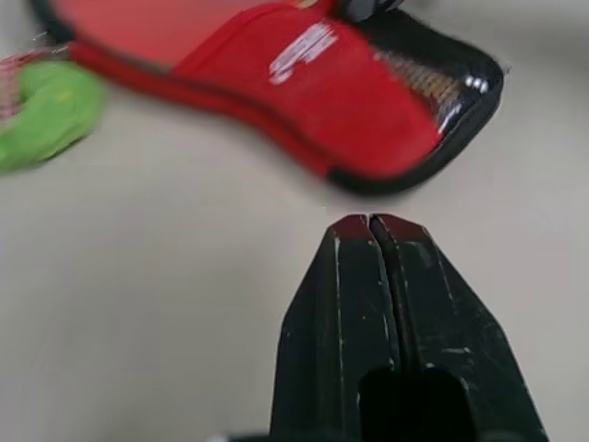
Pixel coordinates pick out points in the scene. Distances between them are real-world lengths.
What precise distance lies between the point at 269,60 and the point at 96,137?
0.080m

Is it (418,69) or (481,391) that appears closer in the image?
(481,391)

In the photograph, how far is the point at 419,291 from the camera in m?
0.069

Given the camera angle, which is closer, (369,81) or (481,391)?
(481,391)

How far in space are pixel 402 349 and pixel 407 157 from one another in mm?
156

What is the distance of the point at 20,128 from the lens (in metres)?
0.197

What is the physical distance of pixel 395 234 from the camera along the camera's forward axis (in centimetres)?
8.0

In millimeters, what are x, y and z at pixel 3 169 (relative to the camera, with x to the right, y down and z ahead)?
(-111, -20, 200)

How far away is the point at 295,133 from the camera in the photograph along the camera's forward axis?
0.707 ft

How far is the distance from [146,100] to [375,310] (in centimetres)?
19.6

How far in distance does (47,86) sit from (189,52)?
0.060 metres

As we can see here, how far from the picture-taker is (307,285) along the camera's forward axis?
7.6cm

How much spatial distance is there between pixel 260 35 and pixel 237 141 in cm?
5.0

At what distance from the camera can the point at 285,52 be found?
0.226 m

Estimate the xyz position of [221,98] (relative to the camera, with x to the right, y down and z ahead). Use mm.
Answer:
(-31, -53, 222)

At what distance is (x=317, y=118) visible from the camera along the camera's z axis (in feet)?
0.705

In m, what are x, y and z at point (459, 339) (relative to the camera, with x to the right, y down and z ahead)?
(0.020, 0.015, 0.063)

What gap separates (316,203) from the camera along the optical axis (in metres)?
0.209

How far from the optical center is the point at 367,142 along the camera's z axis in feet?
0.694

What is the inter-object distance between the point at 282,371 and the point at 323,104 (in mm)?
167
